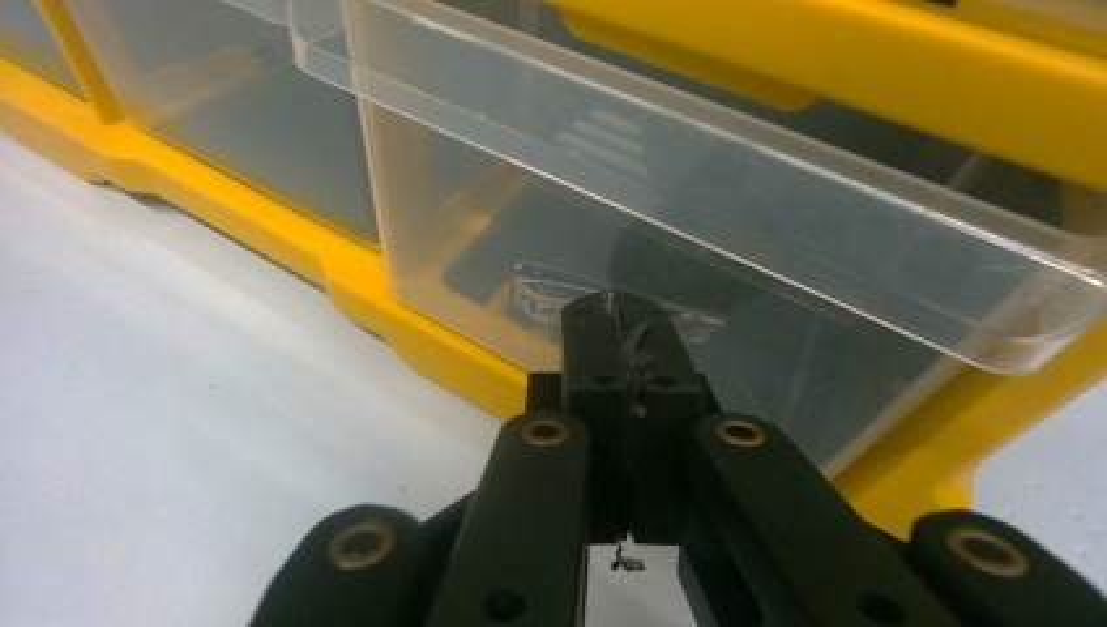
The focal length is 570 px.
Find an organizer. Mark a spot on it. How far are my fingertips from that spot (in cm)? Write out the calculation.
Where the fingertips would meet: pixel (597, 345), depth ≈ 11.2 cm
Organizer: pixel (860, 257), depth ≈ 7.7 cm
Ahead = object depth - fingertip depth = 7.7 - 11.2 = -3.5 cm
Right of the fingertips ≈ 3.3 cm
Down from the fingertips ≈ -1.4 cm
Straight-line distance = √(ahead² + right² + down²) = √((-3.5)² + 3.3² + (-1.4)²) = 5.0 cm
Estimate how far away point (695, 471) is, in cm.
6.9
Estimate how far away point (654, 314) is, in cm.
9.2
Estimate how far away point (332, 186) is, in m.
0.151
